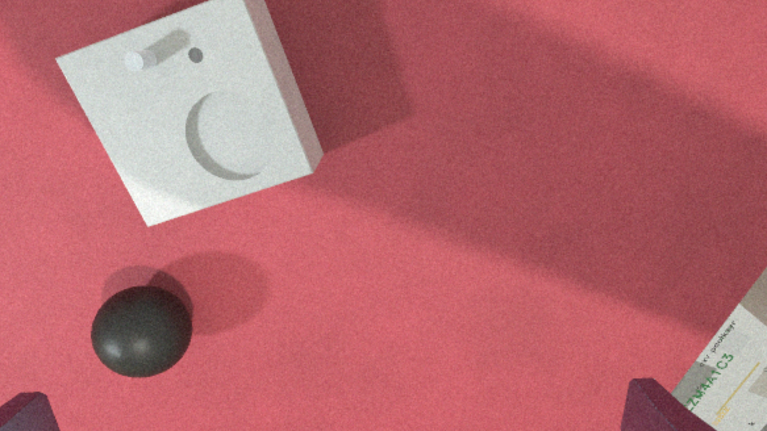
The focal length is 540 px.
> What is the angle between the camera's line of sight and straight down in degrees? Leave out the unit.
20
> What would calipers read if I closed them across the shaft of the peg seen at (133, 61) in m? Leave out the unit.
0.006
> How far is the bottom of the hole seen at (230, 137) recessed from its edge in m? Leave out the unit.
0.003
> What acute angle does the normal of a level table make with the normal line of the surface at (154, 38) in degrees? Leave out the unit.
0
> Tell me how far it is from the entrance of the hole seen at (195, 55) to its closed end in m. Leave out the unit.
0.003
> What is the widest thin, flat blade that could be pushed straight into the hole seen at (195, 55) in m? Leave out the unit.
0.005
